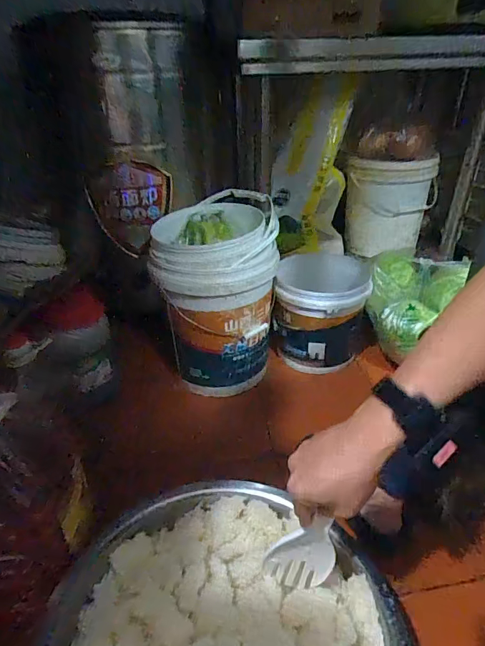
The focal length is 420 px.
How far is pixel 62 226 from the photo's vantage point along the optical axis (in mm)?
1074

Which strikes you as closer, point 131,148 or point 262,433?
point 131,148

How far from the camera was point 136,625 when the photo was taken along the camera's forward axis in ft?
1.792

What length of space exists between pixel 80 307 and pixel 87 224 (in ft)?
0.754

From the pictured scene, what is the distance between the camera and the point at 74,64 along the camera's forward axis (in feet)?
2.857

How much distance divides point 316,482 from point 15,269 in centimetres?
96.9

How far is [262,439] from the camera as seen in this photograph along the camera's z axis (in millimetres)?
1111

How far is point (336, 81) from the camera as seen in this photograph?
1083 millimetres

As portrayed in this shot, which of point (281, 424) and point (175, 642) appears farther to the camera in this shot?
point (281, 424)

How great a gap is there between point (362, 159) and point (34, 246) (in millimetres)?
1003

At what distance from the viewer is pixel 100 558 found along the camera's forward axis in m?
0.644

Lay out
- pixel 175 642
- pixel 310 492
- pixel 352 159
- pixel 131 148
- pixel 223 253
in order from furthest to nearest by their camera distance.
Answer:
pixel 352 159 → pixel 131 148 → pixel 223 253 → pixel 175 642 → pixel 310 492

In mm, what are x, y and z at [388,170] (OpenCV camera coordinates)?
(456, -478, 1304)

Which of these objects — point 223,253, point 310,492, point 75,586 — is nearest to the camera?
point 310,492

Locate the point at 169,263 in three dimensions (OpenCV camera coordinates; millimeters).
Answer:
(-157, -130, 903)

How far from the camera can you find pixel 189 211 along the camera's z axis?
3.462 ft

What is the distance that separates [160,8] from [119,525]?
1.009 metres

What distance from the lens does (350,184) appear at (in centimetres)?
130.0

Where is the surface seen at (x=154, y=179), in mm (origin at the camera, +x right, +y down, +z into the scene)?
(-219, -356, 1034)

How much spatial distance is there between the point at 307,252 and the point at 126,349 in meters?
0.620

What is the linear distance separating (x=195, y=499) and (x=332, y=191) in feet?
3.190

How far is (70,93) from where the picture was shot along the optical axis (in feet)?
2.925

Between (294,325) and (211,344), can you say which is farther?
(294,325)
